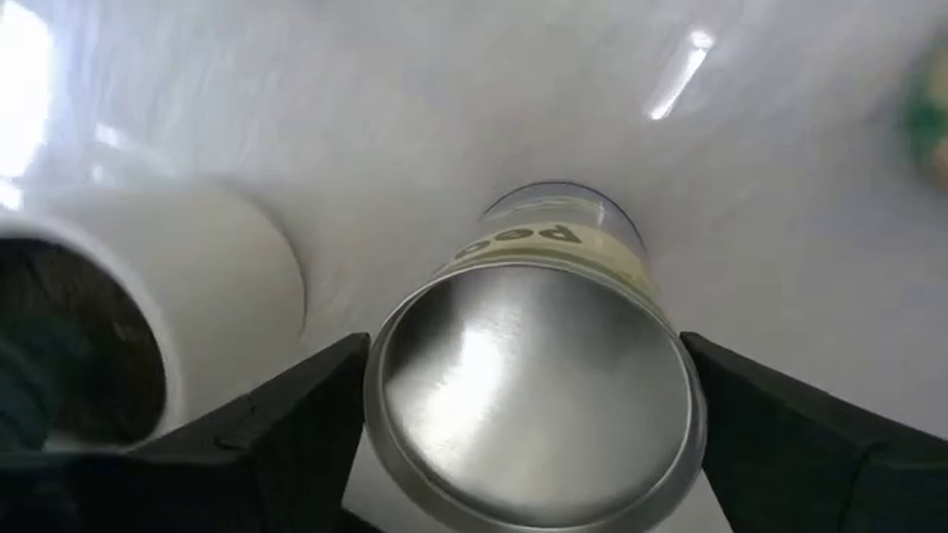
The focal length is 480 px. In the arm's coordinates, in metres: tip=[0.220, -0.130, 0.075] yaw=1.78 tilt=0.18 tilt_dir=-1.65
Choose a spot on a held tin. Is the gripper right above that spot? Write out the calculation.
Held tin: at (536, 393)
Going straight down, the gripper lands at: (522, 354)
Offset right in the picture ≈ 0.004 m
Offset up in the picture ≈ -0.002 m
Picture right, in the arm's axes = (cos(yaw), sin(yaw)) = (cos(1.78), sin(1.78)) = (-0.208, 0.978)
Picture up, in the arm's axes = (-sin(yaw), cos(yaw)) = (-0.978, -0.208)
Move = offset right × picture right + offset up × picture up = 0.004 × (-0.208, 0.978) + (-0.002) × (-0.978, -0.208) = (0.001, 0.004) m
Goal = tip + move = (0.220, -0.130) + (0.001, 0.004) = (0.221, -0.126) m
Length of the move = √(0.001² + 0.004²) = 0.004 m
Lined up (within 0.02 m)? 0.004 < 0.02, so yes
